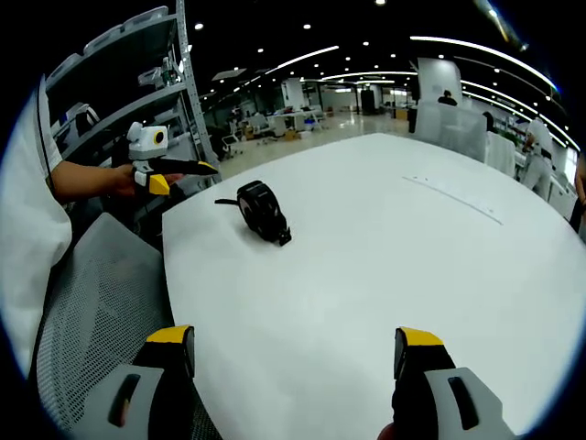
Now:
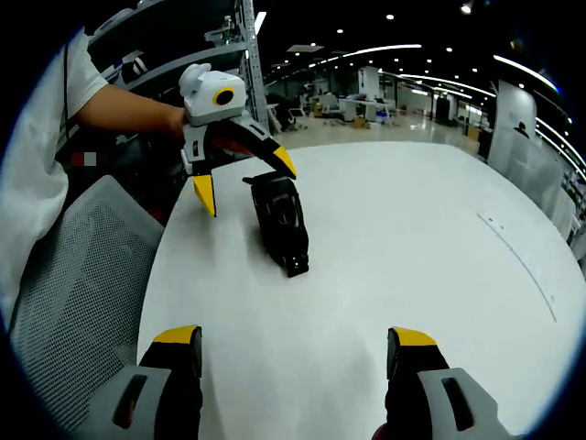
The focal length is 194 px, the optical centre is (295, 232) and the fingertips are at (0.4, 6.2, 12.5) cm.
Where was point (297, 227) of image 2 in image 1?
[276, 215]
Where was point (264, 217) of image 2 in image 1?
[253, 211]
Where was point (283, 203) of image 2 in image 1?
[266, 196]
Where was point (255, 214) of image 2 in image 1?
[240, 216]
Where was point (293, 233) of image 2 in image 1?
[276, 217]
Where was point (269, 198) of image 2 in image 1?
[256, 195]
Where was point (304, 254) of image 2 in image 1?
[285, 228]
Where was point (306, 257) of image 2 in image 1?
[287, 230]
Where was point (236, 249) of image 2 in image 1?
[234, 246]
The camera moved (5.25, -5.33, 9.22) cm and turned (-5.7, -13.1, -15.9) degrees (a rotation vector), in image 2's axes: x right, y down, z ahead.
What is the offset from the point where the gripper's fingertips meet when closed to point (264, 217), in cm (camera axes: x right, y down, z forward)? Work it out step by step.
Match in image 1: (253, 211)
Lens distortion: small
Corrected for the turn = (253, 211) rotated by (5.7, 13.1, 15.9) degrees = (307, 187)
Shift in x = 307 − 264 = 43 px
Pixels from centre = 307 − 295 = 12 px
Depth = (focal length × move right − pixels from centre × move ahead) / shift = (194 × 5.25 − 12 × 9.22) / 43 = (1018.5 − 110.64) / 43 = 907.86 / 43 = 21.1 cm
Right of the camera = (x − centre x) × depth / focal length = (264 − 295) × 21.1 / 194 = -3.4 cm
Down from the camera = (y − centre y) × depth / focal length = (217 − 232) × 21.1 / 194 = -1.6 cm
Offset = (right, down, depth) − fingertips = (-3.4, -1.6, 21.1) − (0.4, 6.2, 12.5) = (-3.8, -7.8, 8.6) cm
Would closing now pinch that exact spot? no
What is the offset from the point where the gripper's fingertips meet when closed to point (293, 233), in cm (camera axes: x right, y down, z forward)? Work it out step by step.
Match in image 1: (276, 217)
Lens distortion: small
Corrected for the turn = (276, 217) rotated by (5.7, 13.1, 15.9) degrees = (328, 199)
Shift in x = 328 − 293 = 35 px
Pixels from centre = 328 − 295 = 33 px
Depth = (focal length × move right − pixels from centre × move ahead) / shift = (194 × 5.25 − 33 × 9.22) / 35 = (1018.5 − 304.26) / 35 = 714.24 / 35 = 20.4 cm
Right of the camera = (x − centre x) × depth / focal length = (293 − 295) × 20.4 / 194 = -0.2 cm
Down from the camera = (y − centre y) × depth / focal length = (233 − 232) × 20.4 / 194 = 0.1 cm
Offset = (right, down, depth) − fingertips = (-0.2, 0.1, 20.4) − (0.4, 6.2, 12.5) = (-0.6, -6.1, 7.9) cm
Would closing now pinch that exact spot? no
